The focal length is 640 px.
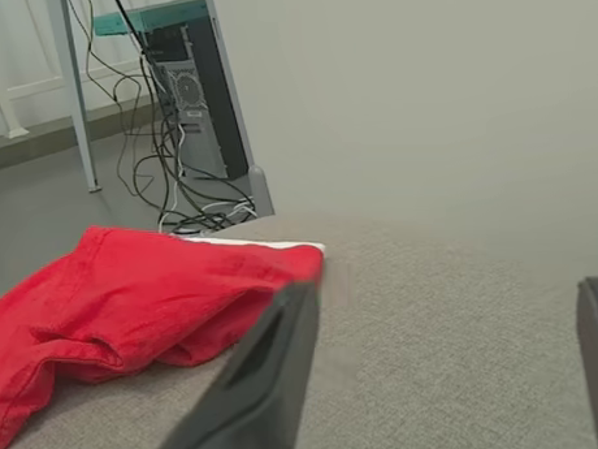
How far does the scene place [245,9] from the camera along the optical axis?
1.079 m

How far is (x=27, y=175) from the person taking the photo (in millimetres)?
2295

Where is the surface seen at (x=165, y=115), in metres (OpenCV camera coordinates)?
(-0.358, -0.302, 1.908)

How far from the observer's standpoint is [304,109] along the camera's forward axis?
105.4cm

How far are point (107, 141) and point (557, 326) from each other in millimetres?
2375

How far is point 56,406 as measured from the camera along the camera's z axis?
0.382 metres

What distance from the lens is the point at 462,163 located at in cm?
82.3

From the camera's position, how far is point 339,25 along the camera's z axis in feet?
2.981

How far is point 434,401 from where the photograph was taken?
11.68 inches

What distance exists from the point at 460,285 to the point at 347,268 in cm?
9.1

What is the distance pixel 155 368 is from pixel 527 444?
219mm

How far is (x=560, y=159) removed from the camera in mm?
694

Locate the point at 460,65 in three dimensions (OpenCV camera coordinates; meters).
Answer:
(0.193, -0.193, 0.762)

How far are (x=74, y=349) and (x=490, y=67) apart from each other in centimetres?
55.0

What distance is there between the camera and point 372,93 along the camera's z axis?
909 millimetres

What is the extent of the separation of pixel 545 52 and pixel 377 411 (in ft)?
1.652

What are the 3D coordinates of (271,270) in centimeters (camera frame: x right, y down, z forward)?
(-1.6, 2.8, 40.5)

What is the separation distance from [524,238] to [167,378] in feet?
1.767
